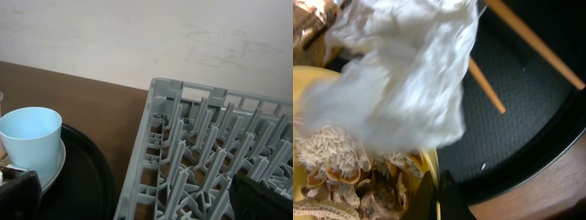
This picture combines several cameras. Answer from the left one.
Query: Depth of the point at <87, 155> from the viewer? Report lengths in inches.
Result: 12.9 in
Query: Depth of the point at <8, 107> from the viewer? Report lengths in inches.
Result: 17.2 in
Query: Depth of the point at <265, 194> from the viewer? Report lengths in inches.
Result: 2.9 in
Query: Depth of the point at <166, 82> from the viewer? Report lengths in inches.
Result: 17.6 in
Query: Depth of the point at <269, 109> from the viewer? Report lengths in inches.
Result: 18.8 in
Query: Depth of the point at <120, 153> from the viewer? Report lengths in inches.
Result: 14.3 in
